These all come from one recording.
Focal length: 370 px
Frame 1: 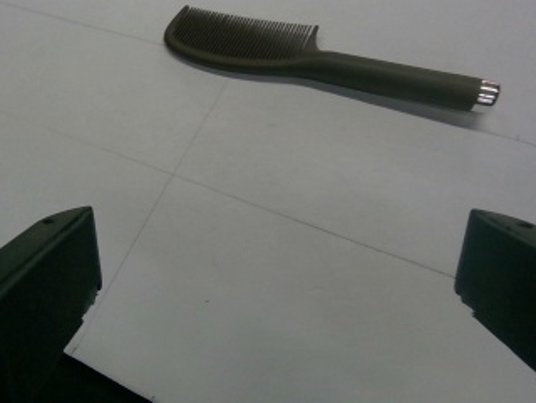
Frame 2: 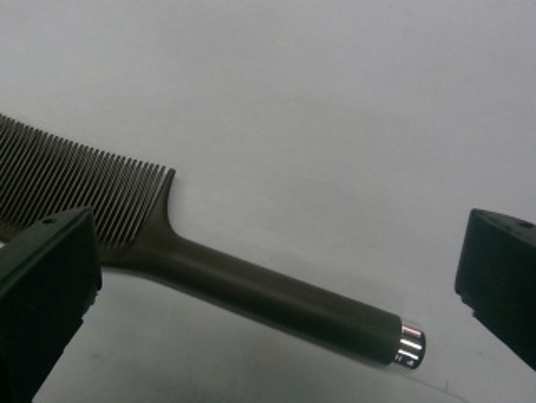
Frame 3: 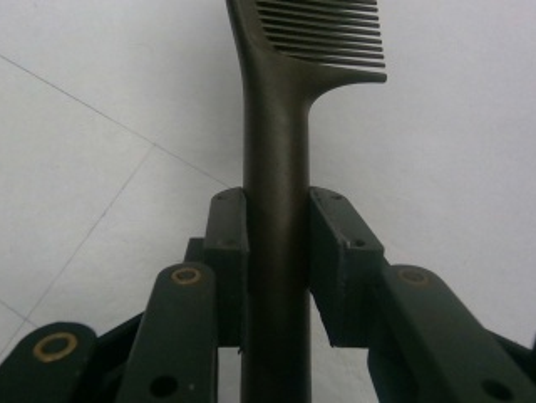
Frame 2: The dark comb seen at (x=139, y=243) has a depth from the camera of 0.144 m.
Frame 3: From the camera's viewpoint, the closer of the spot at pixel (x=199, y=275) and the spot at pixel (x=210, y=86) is the spot at pixel (x=199, y=275).
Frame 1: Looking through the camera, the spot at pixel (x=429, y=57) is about 0.245 m away.
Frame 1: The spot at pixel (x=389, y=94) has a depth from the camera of 0.225 m.
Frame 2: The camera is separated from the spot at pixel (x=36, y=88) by 0.166 m.
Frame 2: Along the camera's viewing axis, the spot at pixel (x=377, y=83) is 0.174 m out.
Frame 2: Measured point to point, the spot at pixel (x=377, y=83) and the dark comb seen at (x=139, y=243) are 0.129 m apart.
